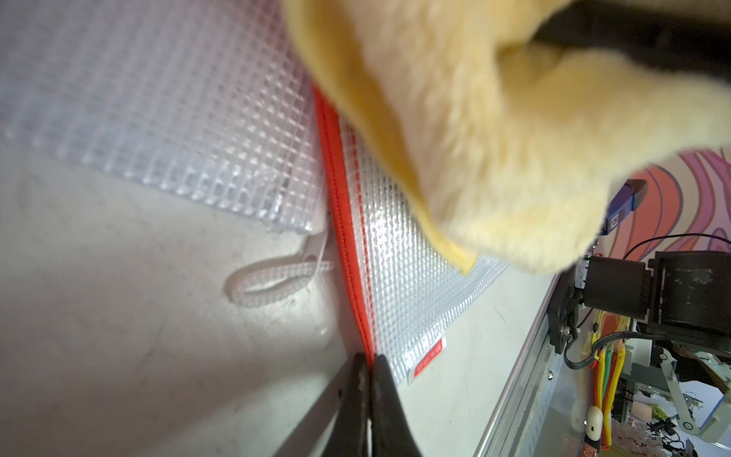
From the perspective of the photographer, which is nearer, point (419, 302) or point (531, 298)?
point (419, 302)

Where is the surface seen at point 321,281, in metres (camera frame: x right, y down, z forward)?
(-0.015, 0.017, 0.083)

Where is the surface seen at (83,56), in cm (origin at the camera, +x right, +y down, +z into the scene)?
(-4.8, -2.7, 4.3)

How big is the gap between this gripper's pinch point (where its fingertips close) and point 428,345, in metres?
0.043

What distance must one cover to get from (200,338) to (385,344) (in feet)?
0.212

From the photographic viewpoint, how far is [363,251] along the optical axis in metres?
0.087

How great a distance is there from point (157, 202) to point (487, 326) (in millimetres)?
192

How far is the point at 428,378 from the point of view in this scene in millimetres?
132

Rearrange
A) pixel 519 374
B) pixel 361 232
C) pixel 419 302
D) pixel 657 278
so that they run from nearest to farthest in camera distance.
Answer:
pixel 361 232
pixel 419 302
pixel 519 374
pixel 657 278

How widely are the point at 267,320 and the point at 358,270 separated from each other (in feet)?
0.101

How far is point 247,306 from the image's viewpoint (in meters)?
0.068

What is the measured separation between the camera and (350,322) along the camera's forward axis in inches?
3.68

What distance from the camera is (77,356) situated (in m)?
0.048

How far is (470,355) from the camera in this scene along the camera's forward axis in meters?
0.163

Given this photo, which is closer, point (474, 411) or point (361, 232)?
point (361, 232)

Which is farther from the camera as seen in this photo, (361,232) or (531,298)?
(531,298)

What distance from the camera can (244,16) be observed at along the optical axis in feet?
0.176

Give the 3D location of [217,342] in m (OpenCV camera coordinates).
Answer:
(-0.037, 0.027, 0.064)

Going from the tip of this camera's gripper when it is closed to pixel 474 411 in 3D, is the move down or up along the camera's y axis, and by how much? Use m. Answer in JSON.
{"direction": "down", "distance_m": 0.069}

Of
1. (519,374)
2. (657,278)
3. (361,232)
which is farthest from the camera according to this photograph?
(657,278)

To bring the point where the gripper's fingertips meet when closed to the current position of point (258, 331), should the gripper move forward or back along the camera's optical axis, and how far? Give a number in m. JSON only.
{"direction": "back", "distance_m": 0.024}

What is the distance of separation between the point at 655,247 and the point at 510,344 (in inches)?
21.92

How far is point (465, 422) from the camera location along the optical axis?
0.544 feet

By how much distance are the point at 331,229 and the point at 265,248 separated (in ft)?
0.069

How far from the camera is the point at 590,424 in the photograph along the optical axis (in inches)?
21.34

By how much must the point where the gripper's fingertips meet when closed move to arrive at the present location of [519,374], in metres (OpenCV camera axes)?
(0.141, 0.077, 0.138)

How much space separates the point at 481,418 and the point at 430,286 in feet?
0.441
